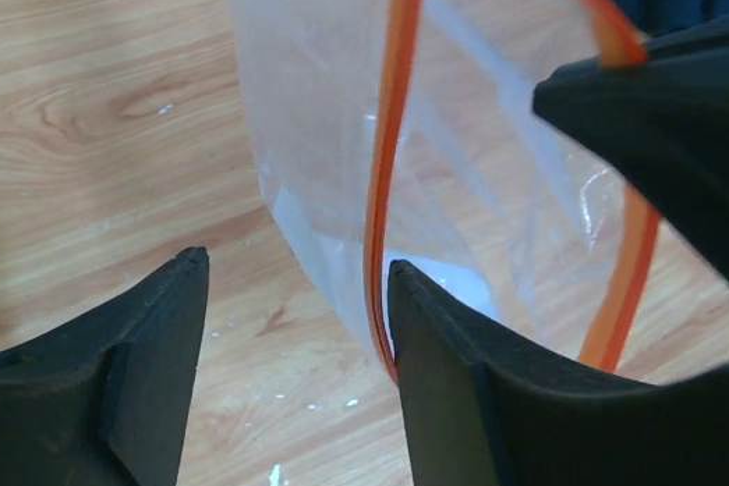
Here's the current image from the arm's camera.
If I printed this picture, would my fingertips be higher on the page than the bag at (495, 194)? No.
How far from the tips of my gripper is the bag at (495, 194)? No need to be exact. 0.28 m in a straight line.
